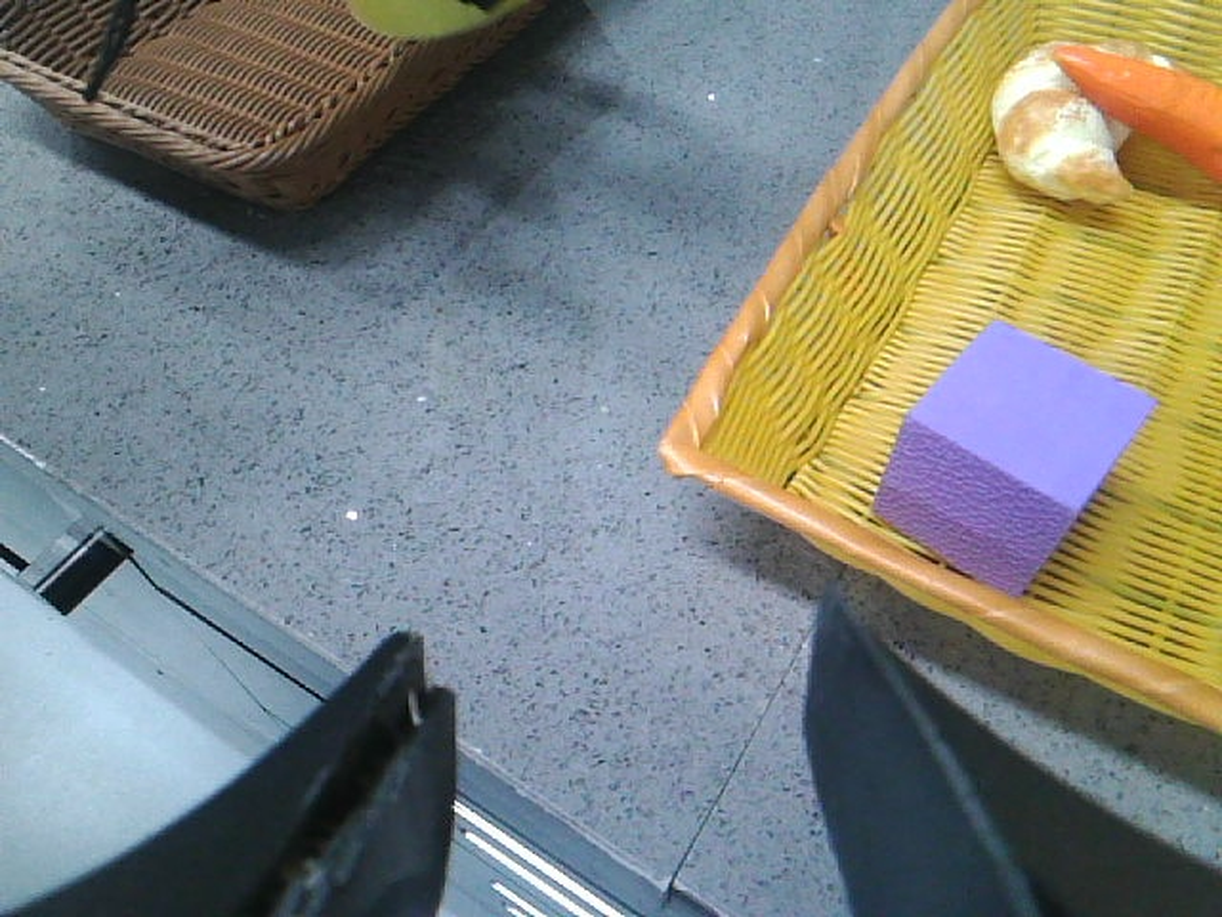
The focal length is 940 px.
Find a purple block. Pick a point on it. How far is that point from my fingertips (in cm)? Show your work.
Where the fingertips would meet: at (629, 694), depth ~ 11.7 cm
Purple block: at (1020, 430), depth ~ 30.6 cm
Ahead = object depth - fingertip depth = 30.6 - 11.7 = 18.9 cm
Right of the fingertips ~ 13.1 cm
Down from the fingertips ~ -3.4 cm
Distance = sqrt(ahead**2 + right**2 + down**2) = sqrt(18.9**2 + 13.1**2 + (-3.4)**2) = 23.2 cm
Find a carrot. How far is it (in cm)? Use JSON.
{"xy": [1173, 106], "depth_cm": 41.1}
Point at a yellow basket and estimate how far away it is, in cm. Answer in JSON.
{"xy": [919, 247], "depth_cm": 43.3}
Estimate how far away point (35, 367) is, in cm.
42.7
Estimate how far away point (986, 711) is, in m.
0.323
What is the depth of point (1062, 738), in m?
0.317
